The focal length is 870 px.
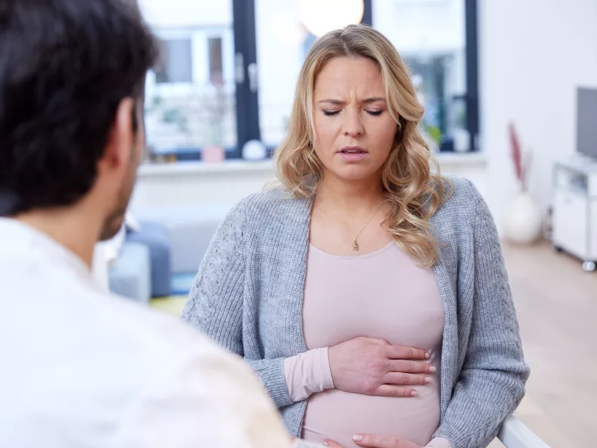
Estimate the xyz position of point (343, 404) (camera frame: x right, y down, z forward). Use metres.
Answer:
(0.08, 0.33, 1.59)

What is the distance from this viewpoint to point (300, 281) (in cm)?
161

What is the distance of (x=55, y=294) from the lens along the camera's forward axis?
693 millimetres

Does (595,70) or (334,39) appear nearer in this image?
(334,39)

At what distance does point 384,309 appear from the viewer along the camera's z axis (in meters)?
1.59

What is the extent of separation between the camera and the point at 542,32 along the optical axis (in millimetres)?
6743

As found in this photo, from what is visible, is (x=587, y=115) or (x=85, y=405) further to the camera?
(x=587, y=115)

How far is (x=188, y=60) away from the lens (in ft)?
21.9

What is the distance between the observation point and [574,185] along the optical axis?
627 cm

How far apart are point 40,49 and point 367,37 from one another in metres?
1.06

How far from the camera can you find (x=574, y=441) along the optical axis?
3.17 meters

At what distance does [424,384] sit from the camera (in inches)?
63.3

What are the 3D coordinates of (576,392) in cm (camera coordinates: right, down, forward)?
(116, 70, 367)

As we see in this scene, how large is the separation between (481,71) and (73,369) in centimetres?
658

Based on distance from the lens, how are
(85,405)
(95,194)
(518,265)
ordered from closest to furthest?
(85,405) < (95,194) < (518,265)

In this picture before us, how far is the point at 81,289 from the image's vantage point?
0.70 metres

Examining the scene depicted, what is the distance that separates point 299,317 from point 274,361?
9 cm

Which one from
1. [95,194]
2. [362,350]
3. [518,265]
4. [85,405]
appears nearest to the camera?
[85,405]

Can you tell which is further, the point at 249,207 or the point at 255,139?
the point at 255,139

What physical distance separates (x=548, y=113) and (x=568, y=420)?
390 centimetres

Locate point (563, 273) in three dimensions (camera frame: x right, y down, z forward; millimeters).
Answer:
(1740, 321, 5767)

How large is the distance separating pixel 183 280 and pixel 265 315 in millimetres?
2858

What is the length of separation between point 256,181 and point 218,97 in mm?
724
